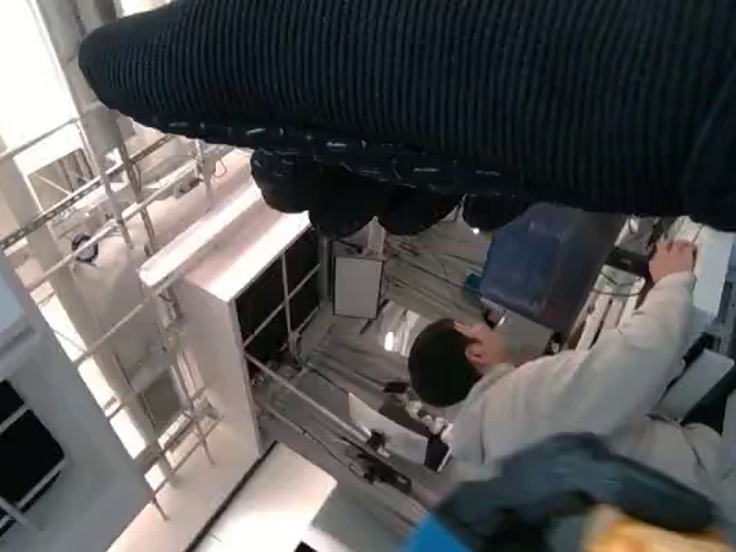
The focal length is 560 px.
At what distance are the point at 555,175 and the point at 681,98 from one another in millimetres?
17

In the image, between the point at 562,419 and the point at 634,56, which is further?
the point at 562,419

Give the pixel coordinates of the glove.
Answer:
(482,80)

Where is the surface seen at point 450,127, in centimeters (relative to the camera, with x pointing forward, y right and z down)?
(7.9, 1.2, -2.1)

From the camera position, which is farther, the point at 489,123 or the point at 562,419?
the point at 562,419

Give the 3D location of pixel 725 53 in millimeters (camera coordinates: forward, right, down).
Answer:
(63, 39, -24)

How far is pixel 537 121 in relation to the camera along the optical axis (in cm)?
7.5

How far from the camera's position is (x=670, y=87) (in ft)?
0.221

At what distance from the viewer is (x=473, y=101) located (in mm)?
77

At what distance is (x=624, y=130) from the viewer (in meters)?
0.071

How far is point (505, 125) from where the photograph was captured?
0.252 ft

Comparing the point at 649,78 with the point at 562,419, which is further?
the point at 562,419

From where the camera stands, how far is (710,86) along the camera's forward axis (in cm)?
6.4

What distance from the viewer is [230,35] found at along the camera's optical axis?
8.5 cm

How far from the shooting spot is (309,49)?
0.081m

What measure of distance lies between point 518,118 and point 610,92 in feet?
0.037

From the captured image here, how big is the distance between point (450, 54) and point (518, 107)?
0.012 meters

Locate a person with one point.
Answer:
(551, 386)

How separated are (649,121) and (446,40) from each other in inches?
1.09
